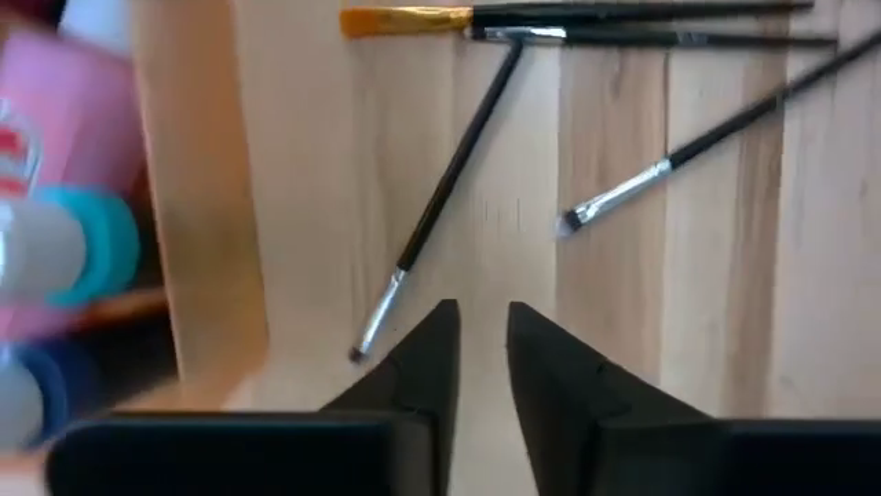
[request] To list the thin dark-handled paintbrush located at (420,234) after the pink bottle located at (72,142) when naming things across the image from one edge to the other, which edge, right or left, do you begin at?
[reply] left
[request] Sliding the pink bottle located at (72,142) straight sideways out of the frame, which way is the shorter trip, right or left?
[reply] left
[request] If the picture loses rows of pixels from its top, does the thin dark-handled paintbrush outlast the pink bottle located at (72,142)?
[reply] yes
